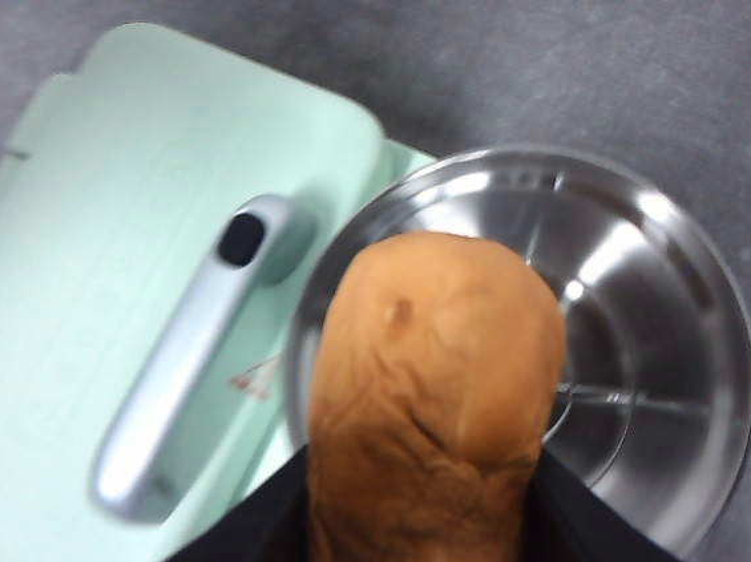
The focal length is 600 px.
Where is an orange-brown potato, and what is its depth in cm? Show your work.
Location: (441, 359)
Edge pixels: (309, 421), (534, 465)
Size in pixels = √((534 − 309)² + (465 − 421)²) = 229 px
True size ≈ 3.8 cm
Depth = focal length × true size ÷ size in pixels = 600 × 3.8 ÷ 229 = 10.0 cm
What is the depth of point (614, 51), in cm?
37.0
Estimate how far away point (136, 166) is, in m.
0.279
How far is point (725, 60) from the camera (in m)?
0.362
